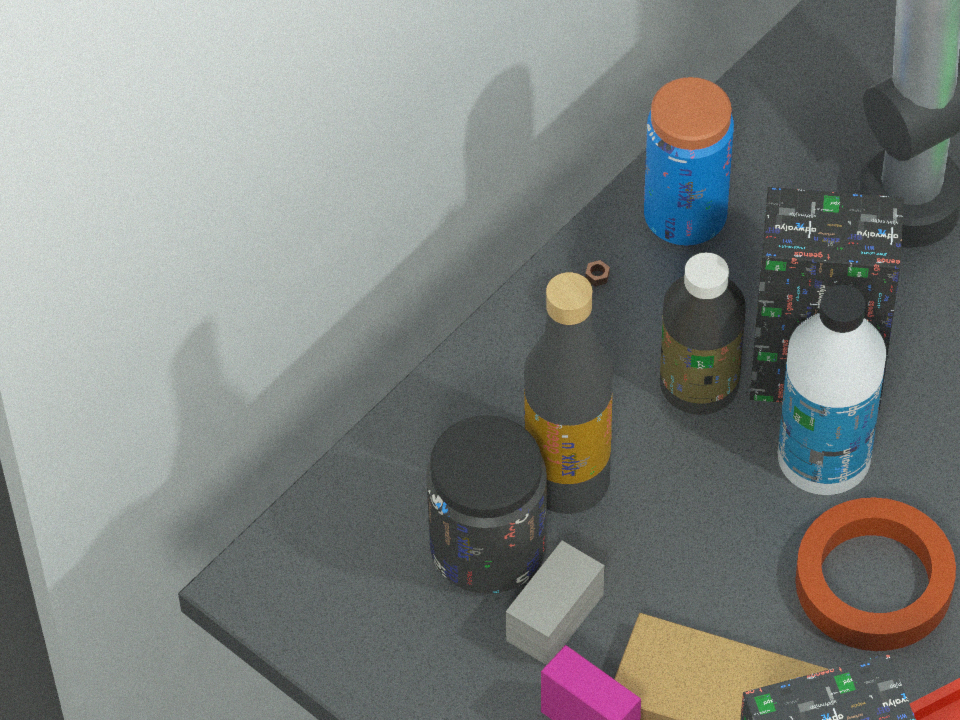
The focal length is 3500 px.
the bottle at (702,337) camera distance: 242 cm.
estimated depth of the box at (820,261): 236 cm.
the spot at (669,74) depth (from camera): 297 cm.
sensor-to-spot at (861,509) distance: 243 cm.
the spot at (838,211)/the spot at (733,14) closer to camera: The spot at (838,211).
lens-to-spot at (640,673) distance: 237 cm.
